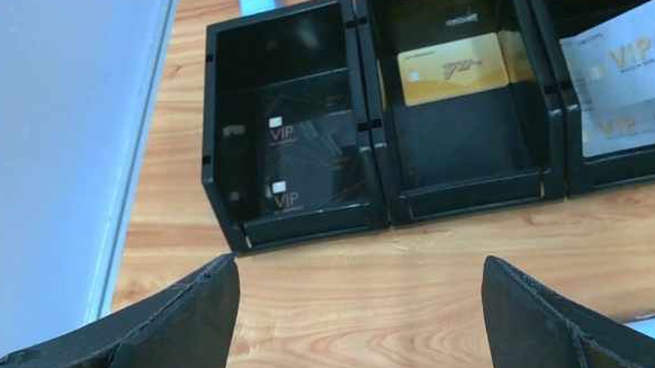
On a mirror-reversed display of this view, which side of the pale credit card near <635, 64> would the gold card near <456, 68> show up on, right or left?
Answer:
right
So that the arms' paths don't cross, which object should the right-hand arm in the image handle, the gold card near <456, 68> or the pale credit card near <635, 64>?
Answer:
the pale credit card
